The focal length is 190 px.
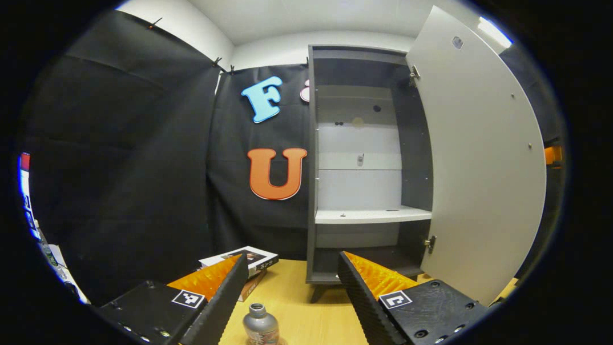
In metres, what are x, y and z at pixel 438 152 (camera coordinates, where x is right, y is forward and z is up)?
(0.355, 0.395, 0.061)

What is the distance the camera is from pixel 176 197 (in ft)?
2.344

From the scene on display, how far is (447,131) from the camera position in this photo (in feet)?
1.131

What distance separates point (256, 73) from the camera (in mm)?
1039

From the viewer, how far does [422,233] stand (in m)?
0.442

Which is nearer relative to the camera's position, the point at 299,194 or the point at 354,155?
the point at 354,155

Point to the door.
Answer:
[477,157]

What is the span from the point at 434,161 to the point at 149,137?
3.729 feet

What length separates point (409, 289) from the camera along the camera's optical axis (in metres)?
0.067

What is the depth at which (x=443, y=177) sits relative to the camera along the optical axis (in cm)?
36.8

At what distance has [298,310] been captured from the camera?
38.8 cm

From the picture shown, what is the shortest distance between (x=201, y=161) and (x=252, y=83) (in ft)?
2.145

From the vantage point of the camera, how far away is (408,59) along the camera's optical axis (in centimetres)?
45.6

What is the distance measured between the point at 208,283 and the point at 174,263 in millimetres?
906

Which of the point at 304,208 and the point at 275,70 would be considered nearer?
the point at 304,208

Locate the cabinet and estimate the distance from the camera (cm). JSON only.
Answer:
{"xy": [367, 168], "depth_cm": 71.0}

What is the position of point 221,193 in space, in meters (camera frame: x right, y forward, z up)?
(-0.439, 0.871, -0.122)

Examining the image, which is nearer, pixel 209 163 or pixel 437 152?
pixel 437 152

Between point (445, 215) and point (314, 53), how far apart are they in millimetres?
670
